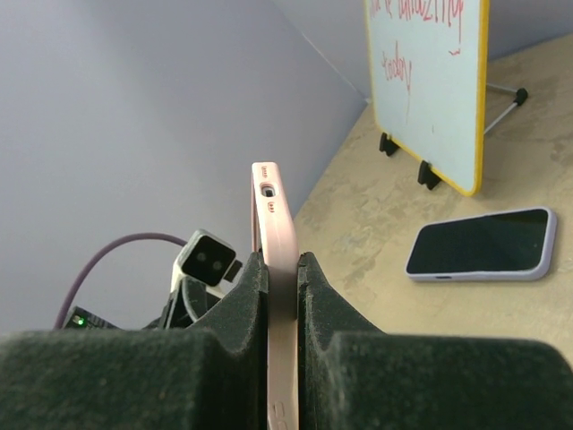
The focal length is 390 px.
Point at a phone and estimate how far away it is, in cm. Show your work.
Position in the image: (493, 246)
Opposite edges: (413, 244), (552, 243)
Size in pixels = sqrt((552 - 413)^2 + (244 - 243)^2) = 139 px
True size ≈ 14.7 cm
Depth = focal length * true size / size in pixels = 390 * 14.7 / 139 = 41.2 cm
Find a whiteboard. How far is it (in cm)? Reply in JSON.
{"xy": [427, 33], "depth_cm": 43.1}
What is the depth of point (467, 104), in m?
0.379
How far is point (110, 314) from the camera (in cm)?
69.4
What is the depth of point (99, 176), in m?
0.678
